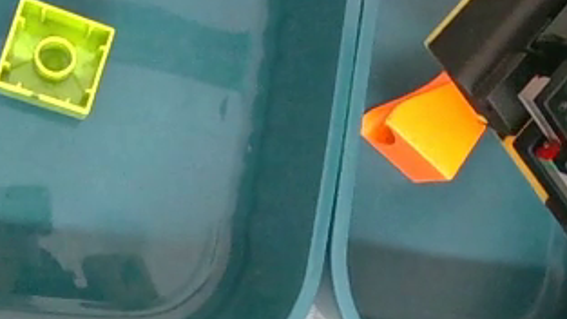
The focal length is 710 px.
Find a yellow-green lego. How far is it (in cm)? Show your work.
Location: (55, 53)
Endpoints: (38, 106), (69, 11)
Apparent size = √((69 − 38)² + (106 − 11)²) = 100 px
True size ≈ 3.4 cm
Depth = focal length × true size / apparent size = 710 × 3.4 / 100 = 24.1 cm
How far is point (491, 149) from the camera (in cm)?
33.9
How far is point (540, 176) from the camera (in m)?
0.235
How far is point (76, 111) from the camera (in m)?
0.245
